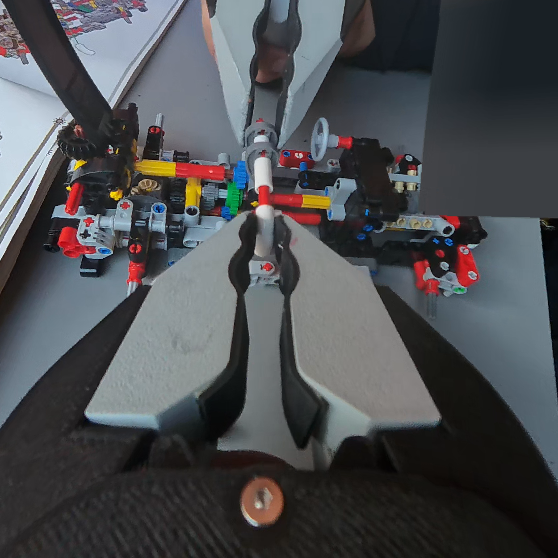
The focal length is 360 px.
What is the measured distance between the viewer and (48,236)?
0.595 ft

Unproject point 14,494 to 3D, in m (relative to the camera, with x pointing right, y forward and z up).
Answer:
(-0.040, 0.055, -0.032)

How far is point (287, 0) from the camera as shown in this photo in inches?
7.72

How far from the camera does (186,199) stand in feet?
0.602

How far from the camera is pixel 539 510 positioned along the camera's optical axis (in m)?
0.057

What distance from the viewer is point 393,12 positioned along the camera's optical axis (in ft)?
0.933

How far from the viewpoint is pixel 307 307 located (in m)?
0.089

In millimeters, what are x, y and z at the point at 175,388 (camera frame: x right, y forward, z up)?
(-20, 70, -20)

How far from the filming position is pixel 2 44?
22.9 cm

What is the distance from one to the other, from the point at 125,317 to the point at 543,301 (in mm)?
257

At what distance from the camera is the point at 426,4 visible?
28.3cm

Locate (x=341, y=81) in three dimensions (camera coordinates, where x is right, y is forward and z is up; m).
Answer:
(0.055, 0.307, 0.177)

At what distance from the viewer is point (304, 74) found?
0.167m

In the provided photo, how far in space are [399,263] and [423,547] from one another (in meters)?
0.187
